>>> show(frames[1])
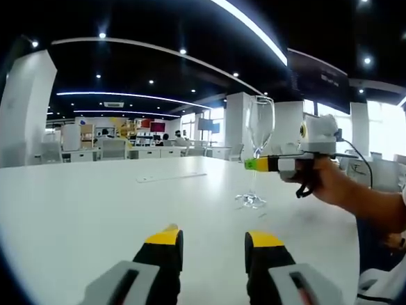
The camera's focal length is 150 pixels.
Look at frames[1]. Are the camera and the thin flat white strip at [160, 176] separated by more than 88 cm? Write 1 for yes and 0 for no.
0
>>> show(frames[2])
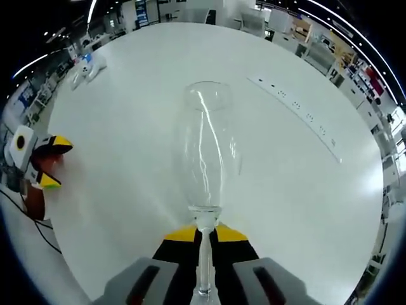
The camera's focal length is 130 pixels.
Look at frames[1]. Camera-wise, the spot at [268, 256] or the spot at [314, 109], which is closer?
The spot at [268, 256].
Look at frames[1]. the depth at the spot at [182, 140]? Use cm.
Around 353.8 cm.
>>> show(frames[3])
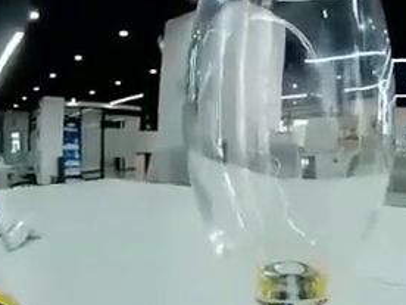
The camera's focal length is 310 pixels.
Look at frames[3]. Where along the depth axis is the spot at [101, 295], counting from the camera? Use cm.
Around 35.9 cm.
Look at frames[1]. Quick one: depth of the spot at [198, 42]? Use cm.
Around 217.0 cm.
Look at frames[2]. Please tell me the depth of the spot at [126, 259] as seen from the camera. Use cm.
Around 12.4 cm.
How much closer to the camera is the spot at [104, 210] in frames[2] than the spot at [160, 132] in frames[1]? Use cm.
492.4 cm.
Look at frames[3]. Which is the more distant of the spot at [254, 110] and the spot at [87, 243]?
The spot at [87, 243].
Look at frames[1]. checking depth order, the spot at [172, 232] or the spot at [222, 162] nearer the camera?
The spot at [172, 232].
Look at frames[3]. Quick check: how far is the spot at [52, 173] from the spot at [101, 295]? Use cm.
Around 604.1 cm.
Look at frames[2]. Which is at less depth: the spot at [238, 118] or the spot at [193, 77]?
The spot at [238, 118].
